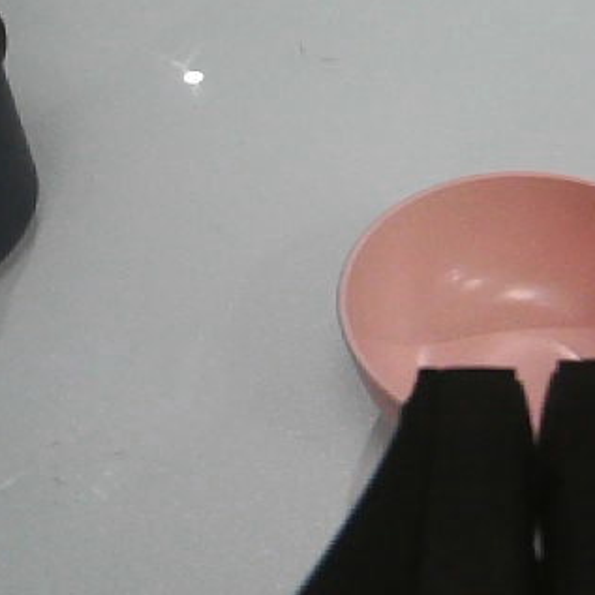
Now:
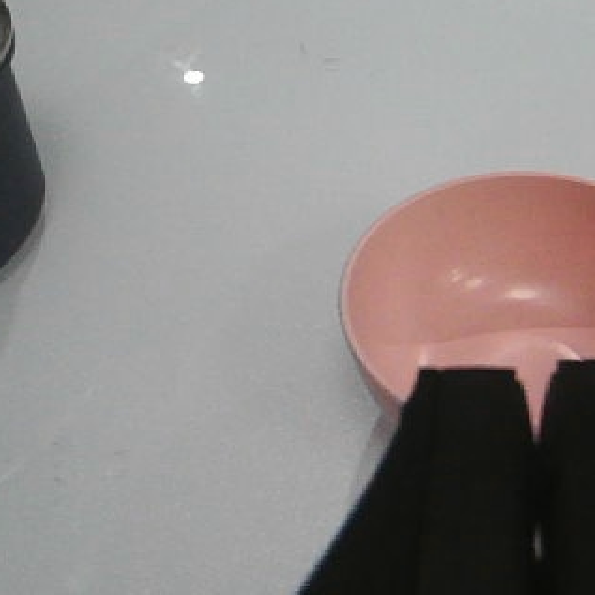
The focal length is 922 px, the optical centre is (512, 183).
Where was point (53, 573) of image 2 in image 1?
[50, 575]
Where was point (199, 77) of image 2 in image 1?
[199, 77]
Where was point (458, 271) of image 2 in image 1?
[457, 271]
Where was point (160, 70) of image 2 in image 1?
[159, 70]
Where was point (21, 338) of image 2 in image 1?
[18, 339]
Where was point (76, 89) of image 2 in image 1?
[73, 89]
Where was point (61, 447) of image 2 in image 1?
[58, 448]
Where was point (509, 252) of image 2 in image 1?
[508, 252]
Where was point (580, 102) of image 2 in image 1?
[580, 102]
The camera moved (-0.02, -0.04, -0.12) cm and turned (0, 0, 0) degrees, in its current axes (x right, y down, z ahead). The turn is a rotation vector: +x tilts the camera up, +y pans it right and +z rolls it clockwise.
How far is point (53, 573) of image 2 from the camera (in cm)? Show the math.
Same point in image 1: (50, 575)
Lens distortion: small
Corrected for the turn = (50, 575) rotated by (0, 0, 0) degrees = (50, 575)
Shift in x = 50 - 53 = -3 px, too small to triangulate
Depth by eye ~ 30.0 cm
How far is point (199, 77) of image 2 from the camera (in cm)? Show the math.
Same point in image 1: (199, 77)
Lens distortion: small
Corrected for the turn = (199, 77) rotated by (0, 0, 0) degrees = (199, 77)
Shift in x = 199 - 199 = 0 px, too small to triangulate
Depth by eye ~ 53.9 cm
